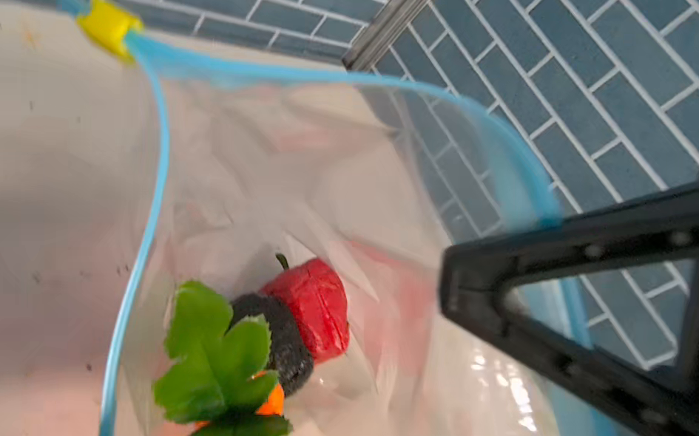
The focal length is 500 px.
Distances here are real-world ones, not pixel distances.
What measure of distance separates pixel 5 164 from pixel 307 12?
1.514 ft

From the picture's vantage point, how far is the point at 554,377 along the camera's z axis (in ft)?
0.400

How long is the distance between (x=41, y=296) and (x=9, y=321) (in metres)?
0.023

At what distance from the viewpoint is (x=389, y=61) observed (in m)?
0.805

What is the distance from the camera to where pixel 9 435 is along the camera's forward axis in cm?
24.2

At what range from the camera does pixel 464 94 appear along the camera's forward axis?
73.5cm

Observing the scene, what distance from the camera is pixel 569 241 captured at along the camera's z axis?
11.8 centimetres

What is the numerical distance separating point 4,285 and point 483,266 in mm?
286

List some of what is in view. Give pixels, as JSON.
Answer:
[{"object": "strawberry", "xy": [313, 301]}, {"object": "dark eggplant", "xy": [279, 341]}, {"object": "yellow slider", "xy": [106, 26]}]

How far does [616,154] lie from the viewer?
630 mm

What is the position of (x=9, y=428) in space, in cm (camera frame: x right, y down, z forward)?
(-18.1, 10.4, 24.4)

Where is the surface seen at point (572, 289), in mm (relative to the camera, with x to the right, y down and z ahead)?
(53, 16, 129)

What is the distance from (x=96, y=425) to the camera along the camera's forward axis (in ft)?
0.898

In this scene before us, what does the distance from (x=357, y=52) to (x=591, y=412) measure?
2.440ft

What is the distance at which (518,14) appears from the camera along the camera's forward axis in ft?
2.227
